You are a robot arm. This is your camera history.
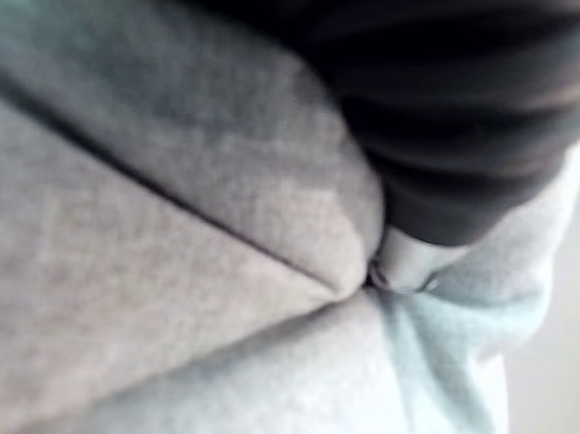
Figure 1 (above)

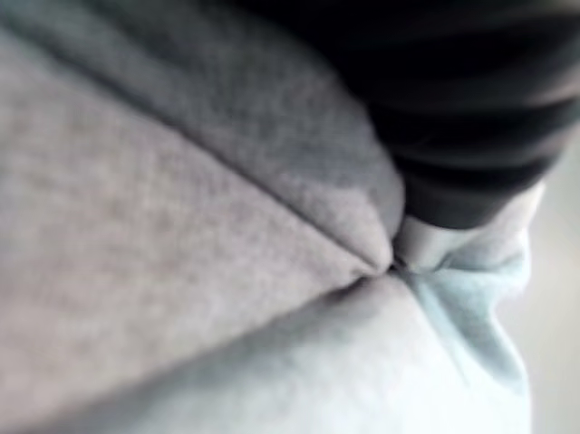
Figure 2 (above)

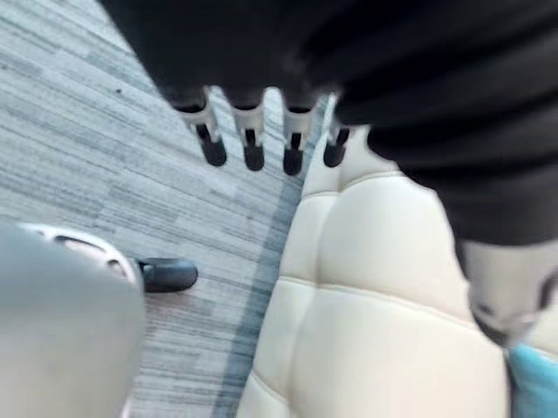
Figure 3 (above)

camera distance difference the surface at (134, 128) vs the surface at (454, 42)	50.4 cm
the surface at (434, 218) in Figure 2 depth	6.7 cm
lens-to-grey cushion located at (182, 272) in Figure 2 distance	4.7 cm
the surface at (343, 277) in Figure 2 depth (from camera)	6.8 cm
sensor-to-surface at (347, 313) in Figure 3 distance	35.6 cm
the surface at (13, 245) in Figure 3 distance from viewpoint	16.7 cm
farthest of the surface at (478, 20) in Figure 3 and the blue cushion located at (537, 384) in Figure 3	The blue cushion located at (537, 384) in Figure 3
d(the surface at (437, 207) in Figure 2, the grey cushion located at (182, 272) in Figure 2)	5.5 cm
